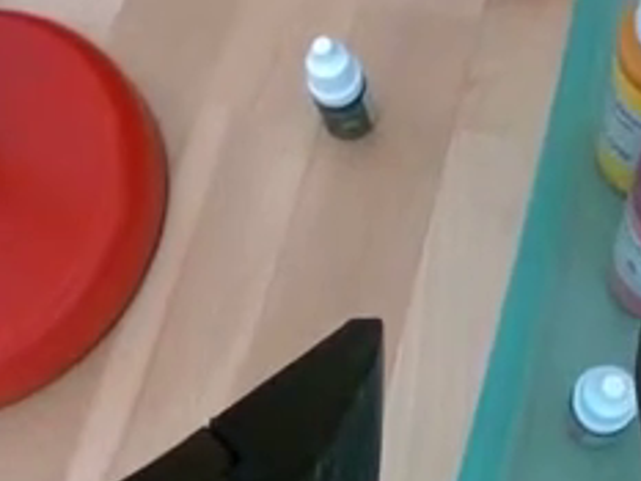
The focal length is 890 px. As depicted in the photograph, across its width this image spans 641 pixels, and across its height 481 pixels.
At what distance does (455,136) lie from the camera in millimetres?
314

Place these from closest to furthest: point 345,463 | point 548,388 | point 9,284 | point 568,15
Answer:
1. point 345,463
2. point 548,388
3. point 9,284
4. point 568,15

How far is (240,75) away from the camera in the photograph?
341 mm

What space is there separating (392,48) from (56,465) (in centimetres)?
18.5

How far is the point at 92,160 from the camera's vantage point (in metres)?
0.31

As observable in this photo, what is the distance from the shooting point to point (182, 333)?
0.31 metres

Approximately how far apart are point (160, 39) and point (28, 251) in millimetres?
102

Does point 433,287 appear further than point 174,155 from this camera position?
No

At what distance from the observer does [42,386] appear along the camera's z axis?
31.0 centimetres

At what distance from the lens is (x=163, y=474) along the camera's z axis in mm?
68

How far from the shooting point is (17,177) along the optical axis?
1.021ft

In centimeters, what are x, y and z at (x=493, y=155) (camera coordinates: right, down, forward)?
(6.2, -3.0, 30.8)

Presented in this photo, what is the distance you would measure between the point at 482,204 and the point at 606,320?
0.188ft

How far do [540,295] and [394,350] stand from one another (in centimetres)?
5.1

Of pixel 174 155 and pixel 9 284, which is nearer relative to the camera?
pixel 9 284

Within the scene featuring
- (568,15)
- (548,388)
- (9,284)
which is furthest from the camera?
(568,15)

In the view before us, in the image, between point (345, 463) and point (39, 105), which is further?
point (39, 105)

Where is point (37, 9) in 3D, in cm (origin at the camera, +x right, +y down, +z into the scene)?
(-11.2, -9.3, 37.1)

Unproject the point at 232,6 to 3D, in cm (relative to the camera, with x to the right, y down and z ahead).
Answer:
(-3.3, -9.2, 35.3)

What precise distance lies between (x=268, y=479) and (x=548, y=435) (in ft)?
0.73

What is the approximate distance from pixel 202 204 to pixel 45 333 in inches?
2.68

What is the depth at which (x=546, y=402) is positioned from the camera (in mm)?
275

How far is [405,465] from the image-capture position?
0.911 feet
